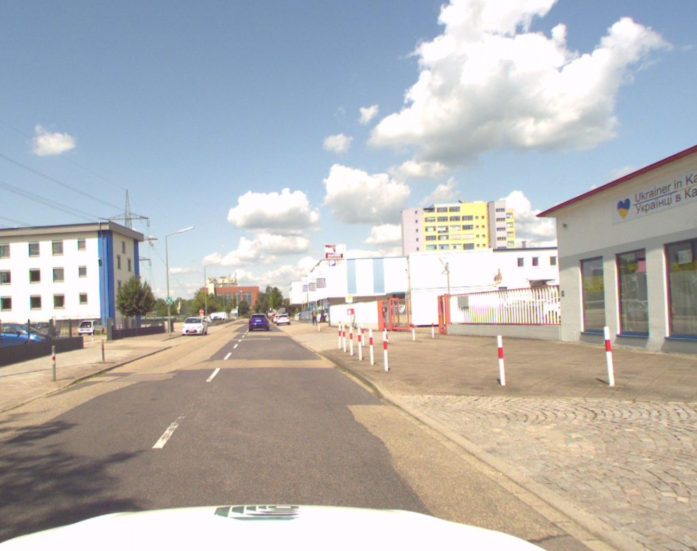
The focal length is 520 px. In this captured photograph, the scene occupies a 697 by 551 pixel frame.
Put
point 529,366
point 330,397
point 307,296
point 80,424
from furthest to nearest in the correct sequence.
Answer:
point 307,296 → point 529,366 → point 330,397 → point 80,424

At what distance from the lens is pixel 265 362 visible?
56.3 ft

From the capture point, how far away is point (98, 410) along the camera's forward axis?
8.42 meters

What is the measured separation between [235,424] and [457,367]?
749 cm

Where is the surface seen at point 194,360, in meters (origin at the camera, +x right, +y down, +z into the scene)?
(-5.84, 3.14, 18.50)

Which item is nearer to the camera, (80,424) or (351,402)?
(80,424)

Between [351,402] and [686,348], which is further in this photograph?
[686,348]

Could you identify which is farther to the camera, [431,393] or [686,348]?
[686,348]

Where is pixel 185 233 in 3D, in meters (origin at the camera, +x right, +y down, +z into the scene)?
(-13.60, -3.42, 41.25)

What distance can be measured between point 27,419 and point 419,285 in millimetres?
35488

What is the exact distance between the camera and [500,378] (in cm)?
1074

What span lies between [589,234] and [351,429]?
13280 mm

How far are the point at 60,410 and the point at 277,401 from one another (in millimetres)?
4017

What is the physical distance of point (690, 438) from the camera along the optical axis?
643 cm

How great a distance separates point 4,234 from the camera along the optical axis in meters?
52.5

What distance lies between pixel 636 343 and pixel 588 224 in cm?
410

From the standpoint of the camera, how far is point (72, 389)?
11.7m

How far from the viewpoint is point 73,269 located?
53880mm

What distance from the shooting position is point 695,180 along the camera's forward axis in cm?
1351

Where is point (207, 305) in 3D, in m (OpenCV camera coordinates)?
(-21.84, 4.43, 76.22)

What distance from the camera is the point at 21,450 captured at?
5.71 metres

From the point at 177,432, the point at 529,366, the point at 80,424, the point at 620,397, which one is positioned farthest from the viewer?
the point at 529,366

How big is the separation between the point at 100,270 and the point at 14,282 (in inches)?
410
